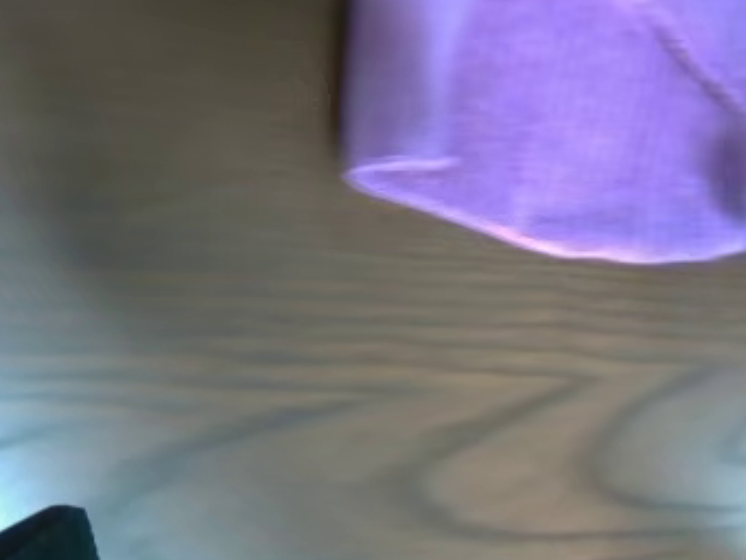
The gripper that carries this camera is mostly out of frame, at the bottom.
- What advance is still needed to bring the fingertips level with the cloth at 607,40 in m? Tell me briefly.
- About 0.272 m along the axis.
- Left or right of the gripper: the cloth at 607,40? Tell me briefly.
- For the cloth at 607,40, it's right.
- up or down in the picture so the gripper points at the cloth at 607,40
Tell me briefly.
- Up, as the camera sees it.
